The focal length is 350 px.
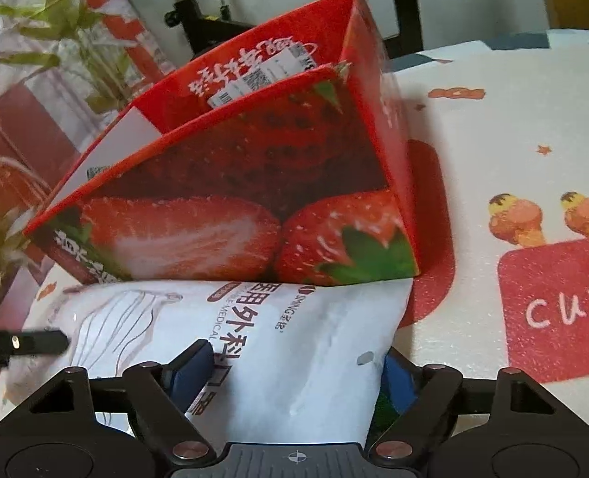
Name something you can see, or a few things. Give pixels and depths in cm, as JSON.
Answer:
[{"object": "white pack", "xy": [263, 337], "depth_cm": 15.1}]

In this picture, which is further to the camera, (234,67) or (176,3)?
(176,3)

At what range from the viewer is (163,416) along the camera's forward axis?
0.224 ft

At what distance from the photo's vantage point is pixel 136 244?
0.695ft

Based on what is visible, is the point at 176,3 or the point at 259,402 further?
the point at 176,3

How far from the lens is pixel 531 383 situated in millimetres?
75

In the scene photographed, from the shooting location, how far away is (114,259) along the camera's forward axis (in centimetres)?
23.4

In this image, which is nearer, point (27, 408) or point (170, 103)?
point (27, 408)

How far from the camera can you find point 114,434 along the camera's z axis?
5.8 centimetres

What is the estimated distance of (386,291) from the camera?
18.1 cm

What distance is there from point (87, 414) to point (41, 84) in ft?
2.378

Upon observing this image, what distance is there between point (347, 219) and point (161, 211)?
0.100 metres

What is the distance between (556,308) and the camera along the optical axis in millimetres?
131

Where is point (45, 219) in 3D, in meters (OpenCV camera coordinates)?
(-0.187, -0.018, 0.212)

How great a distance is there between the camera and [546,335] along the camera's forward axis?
126 millimetres

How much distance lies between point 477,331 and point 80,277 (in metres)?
0.317

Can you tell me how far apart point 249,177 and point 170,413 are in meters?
0.106

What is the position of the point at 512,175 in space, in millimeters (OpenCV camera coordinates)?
(145, -46, 197)
